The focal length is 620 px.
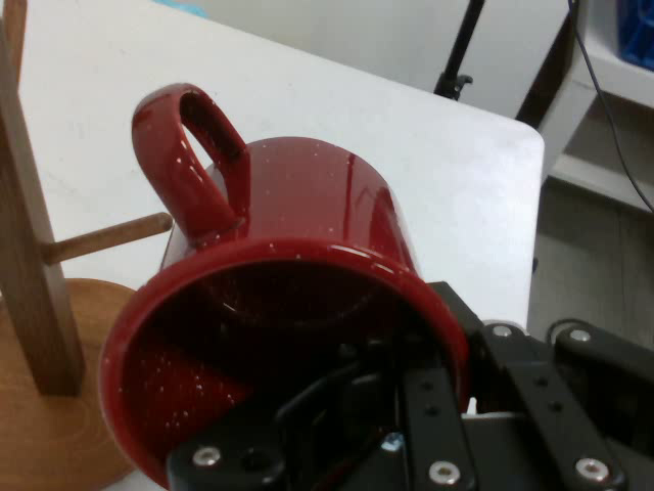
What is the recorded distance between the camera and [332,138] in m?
0.597

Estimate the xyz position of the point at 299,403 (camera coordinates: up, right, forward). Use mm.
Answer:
(-33, -6, 128)

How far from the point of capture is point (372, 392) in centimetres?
14.3

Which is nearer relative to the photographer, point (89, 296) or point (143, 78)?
point (89, 296)

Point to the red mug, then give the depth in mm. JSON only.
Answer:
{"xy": [297, 308], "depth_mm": 224}

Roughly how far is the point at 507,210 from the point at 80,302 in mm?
379

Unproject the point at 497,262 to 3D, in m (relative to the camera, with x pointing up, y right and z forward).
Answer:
(-0.015, 0.146, 0.534)

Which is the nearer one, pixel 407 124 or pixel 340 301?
pixel 340 301

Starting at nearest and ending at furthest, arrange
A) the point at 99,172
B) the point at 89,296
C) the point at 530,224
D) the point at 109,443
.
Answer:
the point at 109,443 < the point at 89,296 < the point at 99,172 < the point at 530,224

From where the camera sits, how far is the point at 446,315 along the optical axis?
14.4 cm

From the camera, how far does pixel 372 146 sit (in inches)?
23.66

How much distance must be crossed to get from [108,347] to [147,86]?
49.5 cm

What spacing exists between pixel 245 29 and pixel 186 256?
959 mm

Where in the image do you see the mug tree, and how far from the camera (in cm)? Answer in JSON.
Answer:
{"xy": [31, 257], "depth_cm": 27.1}

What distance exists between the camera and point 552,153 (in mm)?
1054

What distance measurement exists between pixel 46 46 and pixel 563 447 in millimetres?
624

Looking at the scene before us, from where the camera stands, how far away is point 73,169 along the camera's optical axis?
1.649 feet

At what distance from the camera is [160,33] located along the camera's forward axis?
647 mm

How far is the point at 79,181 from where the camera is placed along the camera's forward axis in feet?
1.628
